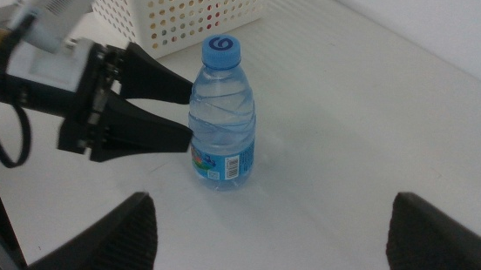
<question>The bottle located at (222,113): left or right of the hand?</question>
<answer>Left.</answer>
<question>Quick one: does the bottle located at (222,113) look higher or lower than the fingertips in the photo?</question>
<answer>Higher.</answer>
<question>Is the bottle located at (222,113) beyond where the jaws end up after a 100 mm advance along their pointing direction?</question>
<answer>Yes.</answer>
